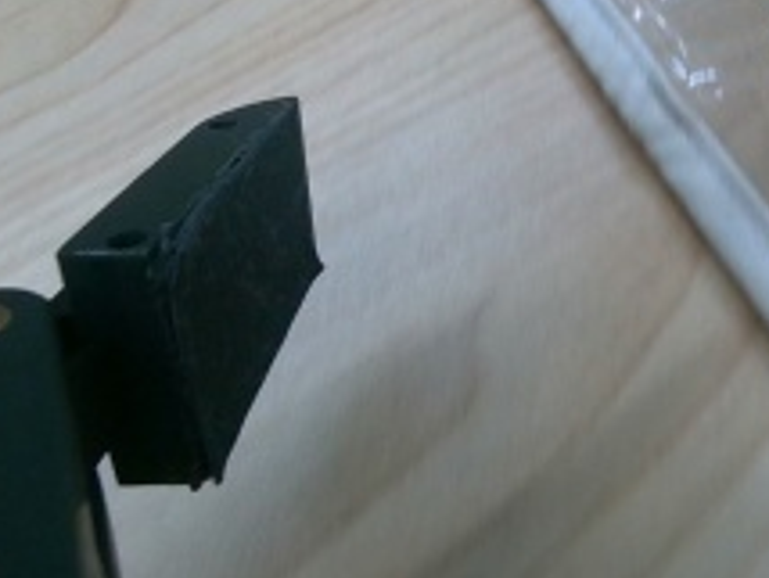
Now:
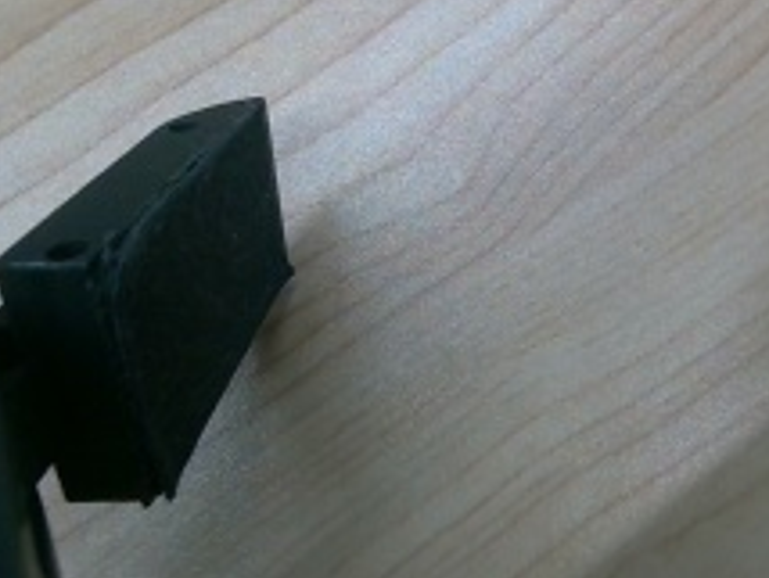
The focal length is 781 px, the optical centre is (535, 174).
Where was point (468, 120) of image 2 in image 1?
out of view
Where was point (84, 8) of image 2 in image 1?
[324, 536]
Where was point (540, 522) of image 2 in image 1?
out of view
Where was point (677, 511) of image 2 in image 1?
out of view
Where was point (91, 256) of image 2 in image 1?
on the gripper
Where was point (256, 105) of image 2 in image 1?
on the gripper
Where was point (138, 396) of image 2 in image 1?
on the gripper
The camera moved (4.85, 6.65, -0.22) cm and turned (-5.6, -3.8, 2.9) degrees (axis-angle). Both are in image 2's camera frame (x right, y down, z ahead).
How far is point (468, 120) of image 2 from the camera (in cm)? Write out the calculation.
Match in image 1: out of view, so can't triangulate
Depth by eye ≈ 11.1 cm
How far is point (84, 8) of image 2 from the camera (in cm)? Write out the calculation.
Match in image 1: (324, 536)
Lens distortion: small
Without the rotation = (324, 536) rotated by (5.6, 3.8, -2.9) degrees = (401, 451)
Parallax in y = 451 − 8 = 443 px
Pixels from centre = 451 − 174 = 277 px
Depth = (focal length × move down − pixels from centre × move ahead) / parallax = (781 × 6.65 − 277 × (-0.22)) / 443 = (5193.65 − (-60.94)) / 443 = 5254.59 / 443 = 11.9 cm
